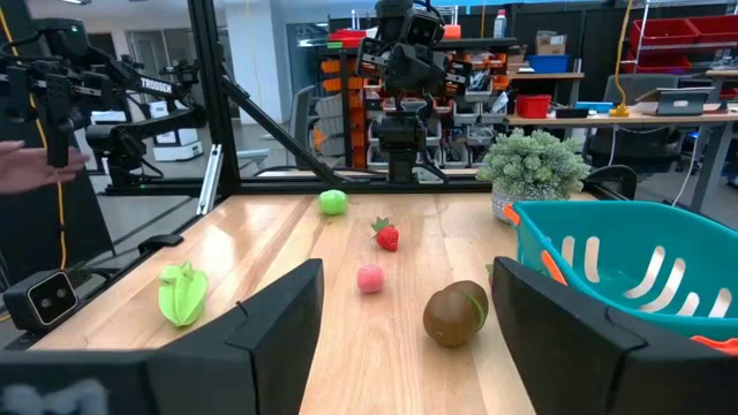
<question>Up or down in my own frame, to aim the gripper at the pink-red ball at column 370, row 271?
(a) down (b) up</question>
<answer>a</answer>
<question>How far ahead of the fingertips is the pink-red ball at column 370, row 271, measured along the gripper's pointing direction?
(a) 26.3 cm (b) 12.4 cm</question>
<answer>a</answer>
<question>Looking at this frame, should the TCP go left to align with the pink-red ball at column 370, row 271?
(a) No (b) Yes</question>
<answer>b</answer>
